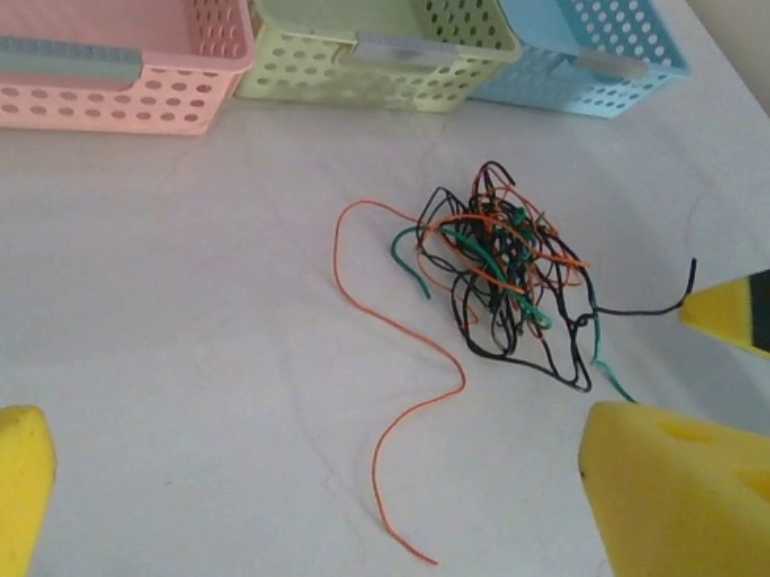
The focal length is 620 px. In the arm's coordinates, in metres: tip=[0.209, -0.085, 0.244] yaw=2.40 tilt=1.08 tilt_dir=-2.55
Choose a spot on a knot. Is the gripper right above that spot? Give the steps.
Knot: pixel (502, 262)
Spot straight below the gripper: (117, 549)
Offset right in the picture ≈ 0.227 m
Offset up in the picture ≈ 0.175 m
Picture right, in the arm's axes = (cos(yaw), sin(yaw)) = (cos(2.40), sin(2.40)) = (-0.737, 0.675)
Picture up, in the arm's axes = (-sin(yaw), cos(yaw)) = (-0.675, -0.737)
Move = offset right · picture right + offset up · picture up = 0.227 · (-0.737, 0.675) + 0.175 · (-0.675, -0.737) = (-0.285, 0.024) m
Goal = tip + move = (0.209, -0.085) + (-0.285, 0.024) = (-0.076, -0.061) m
Length of the move = √((-0.285)² + 0.024²) = 0.286 m
Lined up (within 0.02 m)? 0.286 ≥ 0.02, so no
